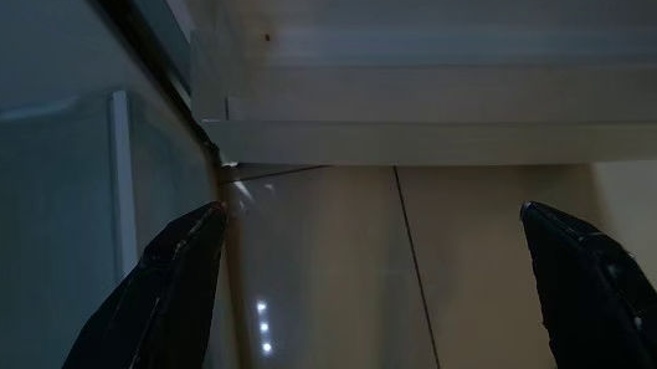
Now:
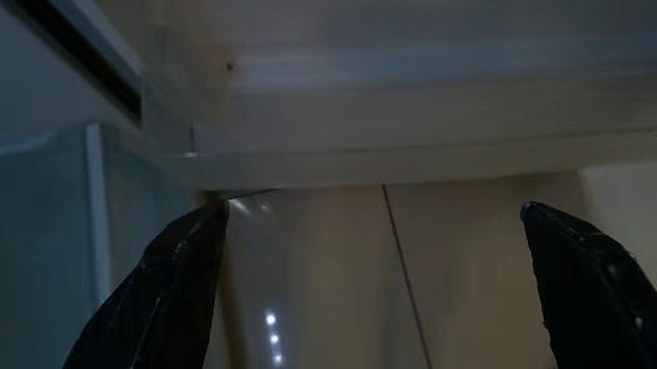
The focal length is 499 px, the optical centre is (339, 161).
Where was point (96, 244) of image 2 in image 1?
[119, 214]
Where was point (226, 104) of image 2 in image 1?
[262, 77]
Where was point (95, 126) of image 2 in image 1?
[121, 93]
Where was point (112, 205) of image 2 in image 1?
[136, 176]
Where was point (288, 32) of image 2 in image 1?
[333, 5]
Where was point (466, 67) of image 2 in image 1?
[506, 52]
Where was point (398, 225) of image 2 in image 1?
[408, 214]
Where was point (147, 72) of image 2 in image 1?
[196, 33]
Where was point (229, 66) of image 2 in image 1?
[267, 36]
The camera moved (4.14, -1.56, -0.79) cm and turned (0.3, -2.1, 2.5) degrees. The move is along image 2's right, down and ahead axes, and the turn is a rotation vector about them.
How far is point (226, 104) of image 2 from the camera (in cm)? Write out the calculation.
In image 1: (262, 77)
Lens distortion: small
Corrected for the turn = (262, 77) rotated by (-0.3, 2.1, -2.5) degrees = (277, 83)
Shift in x = 277 - 226 = 51 px
Pixels from centre = 277 - 339 = -62 px
Depth = (focal length × move right - pixels from centre × move ahead) / shift = (499 × 4.14 - (-62) × (-0.79)) / 51 = (2065.86 - 48.98) / 51 = 2016.88 / 51 = 39.5 cm
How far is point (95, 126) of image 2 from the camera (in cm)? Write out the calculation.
In image 1: (121, 93)
Lens distortion: small
Corrected for the turn = (121, 93) rotated by (-0.3, 2.1, -2.5) degrees = (140, 106)
Shift in x = 140 - 95 = 45 px
Pixels from centre = 140 - 339 = -199 px
Depth = (focal length × move right - pixels from centre × move ahead) / shift = (499 × 4.14 - (-199) × (-0.79)) / 45 = (2065.86 - 157.21) / 45 = 1908.65 / 45 = 42.4 cm
